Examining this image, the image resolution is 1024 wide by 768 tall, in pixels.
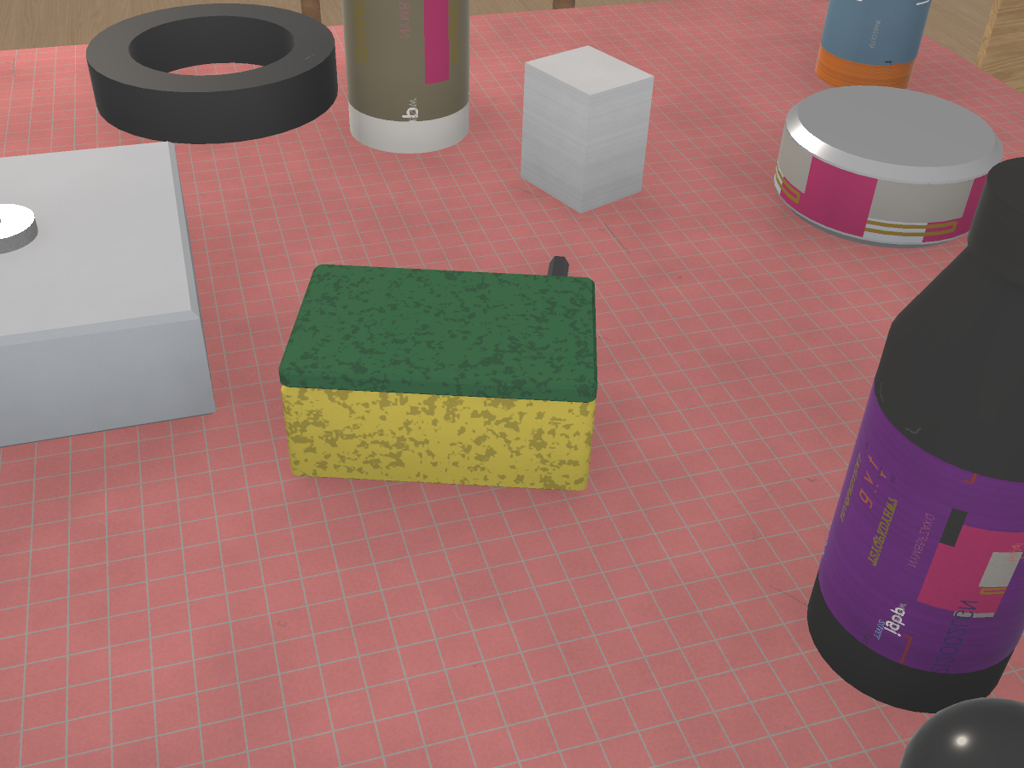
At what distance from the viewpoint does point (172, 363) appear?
31.8 cm

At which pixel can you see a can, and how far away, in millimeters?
(885,165), 409 millimeters

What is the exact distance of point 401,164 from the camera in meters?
0.472

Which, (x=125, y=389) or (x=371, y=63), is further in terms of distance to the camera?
(x=371, y=63)

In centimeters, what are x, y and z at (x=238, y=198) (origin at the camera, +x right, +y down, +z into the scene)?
(-11.1, -7.5, 44.4)

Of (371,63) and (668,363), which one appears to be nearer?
(668,363)

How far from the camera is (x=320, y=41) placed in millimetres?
518

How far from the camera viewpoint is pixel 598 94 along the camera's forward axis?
0.414 m

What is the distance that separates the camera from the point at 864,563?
0.800 feet

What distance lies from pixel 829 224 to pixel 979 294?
0.756 feet

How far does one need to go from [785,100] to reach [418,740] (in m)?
0.400

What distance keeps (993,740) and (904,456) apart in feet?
0.184

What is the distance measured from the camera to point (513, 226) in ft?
1.419

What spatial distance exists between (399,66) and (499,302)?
181 millimetres

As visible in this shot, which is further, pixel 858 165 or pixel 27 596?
pixel 858 165

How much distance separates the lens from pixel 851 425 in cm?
34.0

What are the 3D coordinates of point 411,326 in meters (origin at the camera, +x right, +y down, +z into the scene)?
(-0.028, -0.016, 0.307)

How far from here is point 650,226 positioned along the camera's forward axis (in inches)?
17.17
